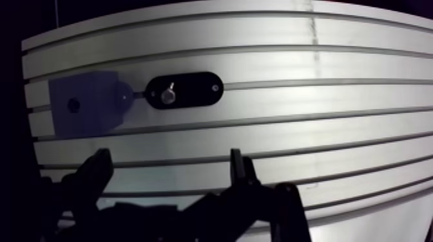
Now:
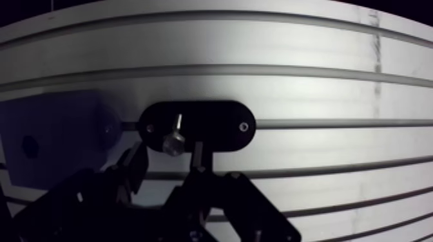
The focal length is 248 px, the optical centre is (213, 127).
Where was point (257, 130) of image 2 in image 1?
[225, 90]
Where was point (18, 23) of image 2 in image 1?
[51, 30]
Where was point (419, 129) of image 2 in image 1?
[363, 86]
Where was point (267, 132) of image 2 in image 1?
[233, 91]
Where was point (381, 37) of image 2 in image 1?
[315, 19]
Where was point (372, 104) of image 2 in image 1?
[313, 68]
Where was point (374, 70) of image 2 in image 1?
[311, 43]
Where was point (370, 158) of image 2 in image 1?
[319, 109]
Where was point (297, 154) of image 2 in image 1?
[258, 107]
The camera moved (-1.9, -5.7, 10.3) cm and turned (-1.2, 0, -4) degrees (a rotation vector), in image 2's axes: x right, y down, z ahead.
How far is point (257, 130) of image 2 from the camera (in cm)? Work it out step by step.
Match in image 1: (225, 90)
Lens distortion: small
Without the rotation = (225, 90) rotated by (1.2, 0, 4) degrees = (228, 86)
Shift in y = 86 - 130 = -44 px
Pixels from centre = 86 - 127 = -41 px
Depth = (focal length · move down - pixels from centre · move ahead) / shift = (248 · (-5.7) - (-41) · 10.3) / (-44) = (-1413.6 - (-422.3)) / (-44) = -991.3 / (-44) = 22.5 cm
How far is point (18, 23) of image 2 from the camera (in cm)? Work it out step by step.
Match in image 1: (51, 30)
Lens distortion: too large to triangulate
Depth ≈ 19.6 cm
